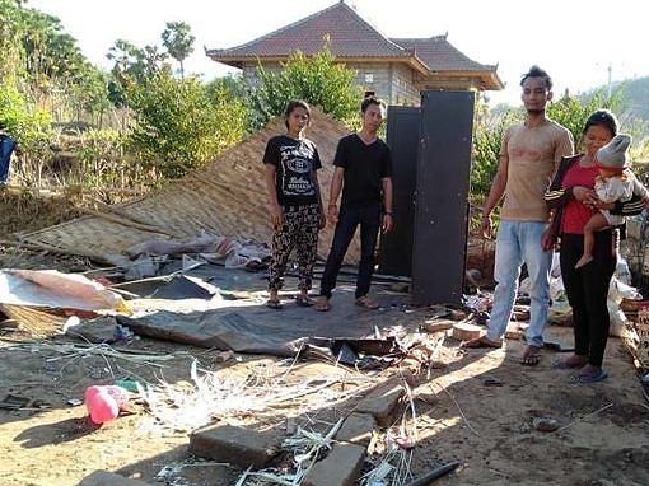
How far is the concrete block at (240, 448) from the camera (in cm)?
268.0
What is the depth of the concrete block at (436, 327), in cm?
494.9
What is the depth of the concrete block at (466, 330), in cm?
461.5
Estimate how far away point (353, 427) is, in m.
2.930
